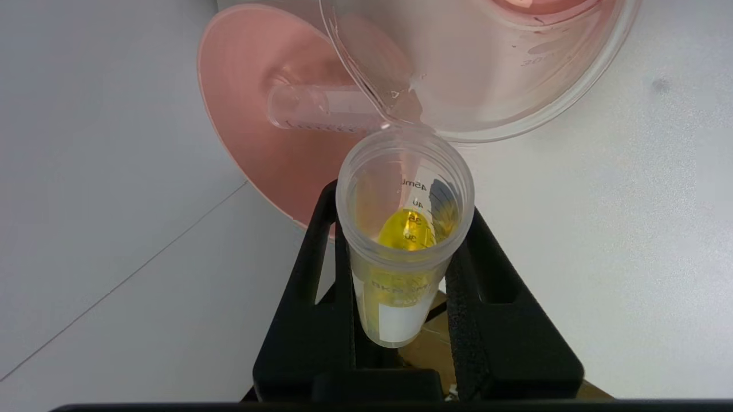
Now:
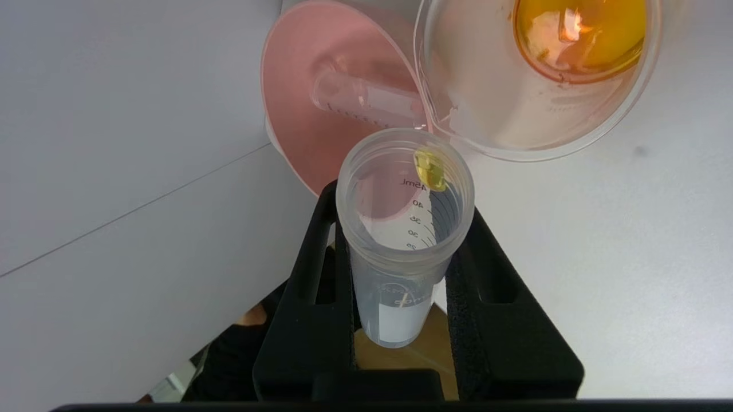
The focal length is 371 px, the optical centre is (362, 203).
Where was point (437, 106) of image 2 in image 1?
[381, 94]
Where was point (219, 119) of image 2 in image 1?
[189, 164]
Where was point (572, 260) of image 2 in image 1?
[606, 232]
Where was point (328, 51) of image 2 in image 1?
[274, 63]
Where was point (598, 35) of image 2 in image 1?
out of view
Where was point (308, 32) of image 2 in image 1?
[243, 48]
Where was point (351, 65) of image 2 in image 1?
[303, 72]
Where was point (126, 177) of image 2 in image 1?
[104, 247]
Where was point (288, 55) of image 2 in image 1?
[230, 79]
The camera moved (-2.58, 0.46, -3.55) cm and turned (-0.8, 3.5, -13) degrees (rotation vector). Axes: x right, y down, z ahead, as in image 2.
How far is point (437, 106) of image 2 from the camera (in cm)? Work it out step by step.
Same point in image 1: (381, 94)
Lens distortion: small
With the camera's turn undone = (381, 94) rotated by (0.8, -3.5, 13) degrees = (383, 93)
Parallax in x = 383 − 437 = -54 px
Pixels from centre = 383 − 362 = 21 px
Depth = (focal length × move right − pixels from centre × move ahead) / parallax = (371 × (-2.58) − 21 × (-3.55)) / (-54) = (-957.18 − (-74.55)) / (-54) = -882.63 / (-54) = 16.3 cm
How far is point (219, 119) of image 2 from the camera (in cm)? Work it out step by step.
Same point in image 1: (189, 164)
Lens distortion: small
With the camera's turn undone = (189, 164) rotated by (0.8, -3.5, 13) degrees = (175, 116)
Parallax in x = 175 − 219 = -44 px
Pixels from centre = 175 − 362 = -187 px
Depth = (focal length × move right − pixels from centre × move ahead) / parallax = (371 × (-2.58) − (-187) × (-3.55)) / (-44) = (-957.18 − 663.85) / (-44) = -1621.03 / (-44) = 36.8 cm
